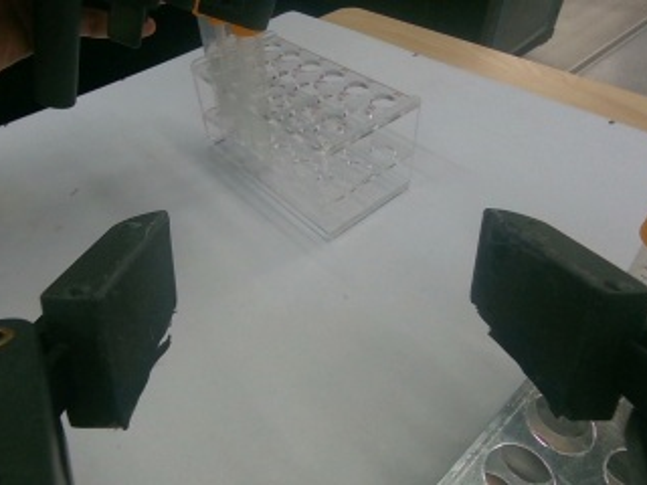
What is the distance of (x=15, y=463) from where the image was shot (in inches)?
1.70

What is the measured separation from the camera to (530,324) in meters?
0.09

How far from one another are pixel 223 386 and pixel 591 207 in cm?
26.9

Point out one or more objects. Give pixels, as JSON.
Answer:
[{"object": "clear rack", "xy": [310, 130]}]

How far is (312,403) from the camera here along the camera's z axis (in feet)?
0.73

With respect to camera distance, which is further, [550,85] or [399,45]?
[399,45]

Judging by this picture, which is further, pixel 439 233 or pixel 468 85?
pixel 468 85

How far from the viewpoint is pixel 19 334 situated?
0.206ft

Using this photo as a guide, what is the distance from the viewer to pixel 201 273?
0.28 m

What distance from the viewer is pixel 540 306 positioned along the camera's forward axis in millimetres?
85

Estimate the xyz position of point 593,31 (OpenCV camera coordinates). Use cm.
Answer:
(127.5, -100.4, 216.5)

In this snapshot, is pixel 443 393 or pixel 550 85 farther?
pixel 550 85

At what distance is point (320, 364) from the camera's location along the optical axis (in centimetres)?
23.5

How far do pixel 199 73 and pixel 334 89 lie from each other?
104 millimetres

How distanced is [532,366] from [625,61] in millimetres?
2379

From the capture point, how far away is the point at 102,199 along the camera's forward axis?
1.086 feet

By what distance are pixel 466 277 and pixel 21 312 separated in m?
0.28

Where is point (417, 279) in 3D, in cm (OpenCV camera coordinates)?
(5.7, 2.3, 27.3)
